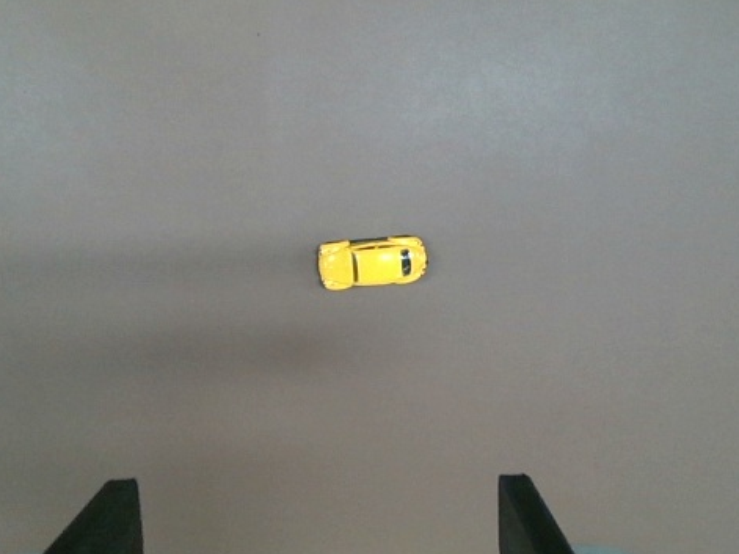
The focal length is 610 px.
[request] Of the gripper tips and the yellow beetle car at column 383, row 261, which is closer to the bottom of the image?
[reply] the gripper tips
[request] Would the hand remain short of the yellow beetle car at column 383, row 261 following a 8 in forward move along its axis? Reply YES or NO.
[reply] YES
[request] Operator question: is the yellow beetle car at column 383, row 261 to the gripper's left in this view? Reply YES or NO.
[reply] NO
